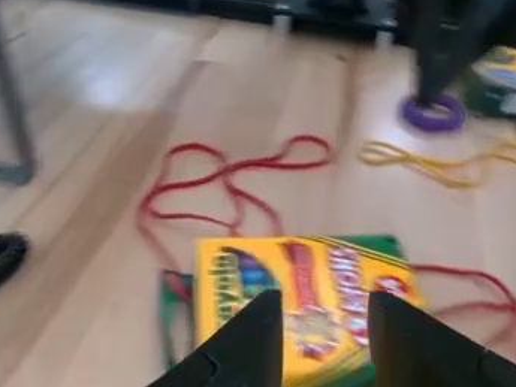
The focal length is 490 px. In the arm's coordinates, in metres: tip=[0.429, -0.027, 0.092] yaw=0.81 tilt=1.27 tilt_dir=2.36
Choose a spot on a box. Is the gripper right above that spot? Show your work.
Box: at (302, 310)
Going straight down, the gripper lands: below the picture
Error right in the picture ≈ 0.002 m
Error up in the picture ≈ 0.063 m
Picture right, in the arm's axes = (cos(yaw), sin(yaw)) = (cos(0.81), sin(0.81)) = (0.689, 0.724)
Picture up, in the arm's axes = (-sin(yaw), cos(yaw)) = (-0.724, 0.689)
Move = error right × picture right + error up × picture up = 0.002 × (0.689, 0.724) + 0.063 × (-0.724, 0.689) = (-0.044, 0.045) m
Goal = tip + move = (0.429, -0.027) + (-0.044, 0.045) = (0.385, 0.018) m
Distance to move = √((-0.044)² + 0.045²) = 0.063 m
Lined up (within 0.02 m)? 0.063 ≥ 0.02, so no
